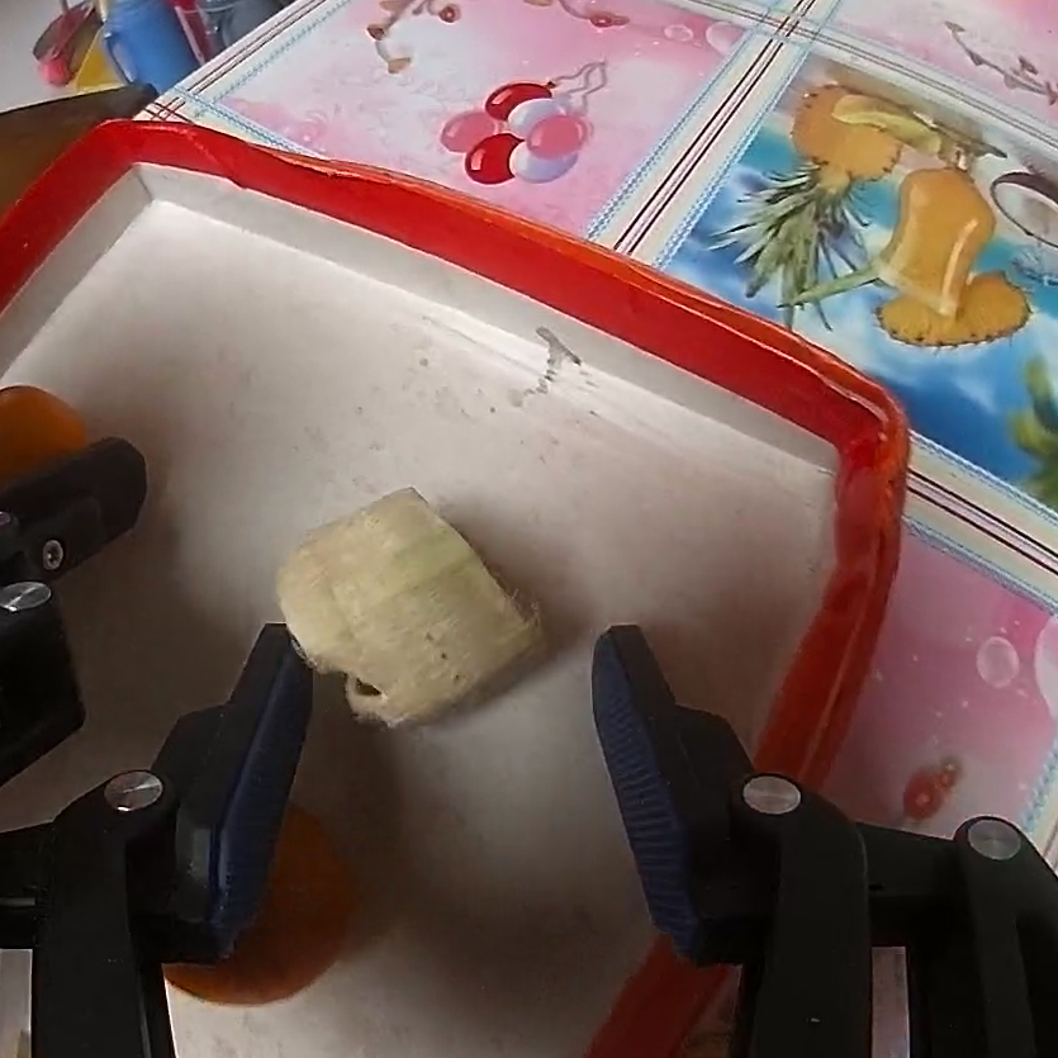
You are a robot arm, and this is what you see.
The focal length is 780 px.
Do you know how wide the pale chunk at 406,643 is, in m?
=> 0.034 m
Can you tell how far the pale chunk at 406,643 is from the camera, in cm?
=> 10.4 cm
